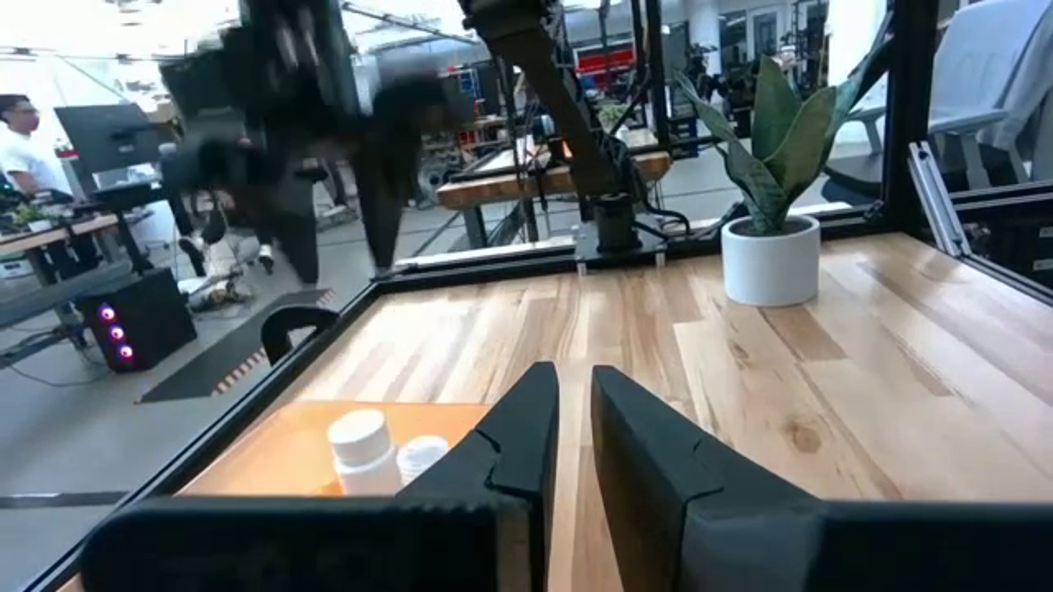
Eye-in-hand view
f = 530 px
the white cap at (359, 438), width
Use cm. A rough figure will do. 3 cm
